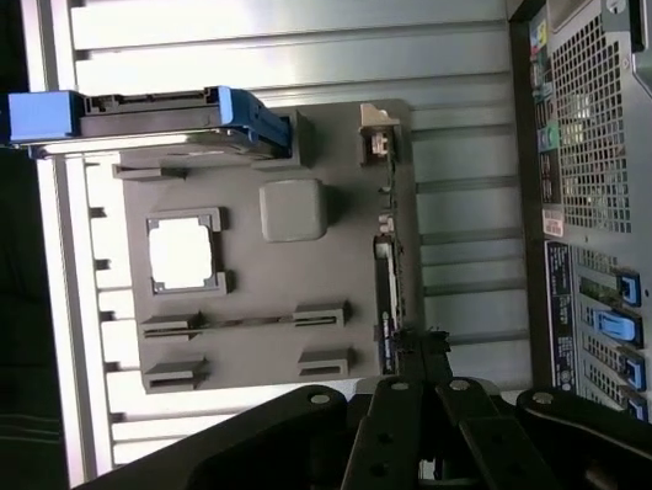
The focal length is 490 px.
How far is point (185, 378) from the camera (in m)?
0.345
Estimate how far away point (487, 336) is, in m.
0.372
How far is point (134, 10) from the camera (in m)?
0.365
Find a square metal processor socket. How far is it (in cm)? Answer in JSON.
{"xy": [178, 234], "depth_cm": 34.6}
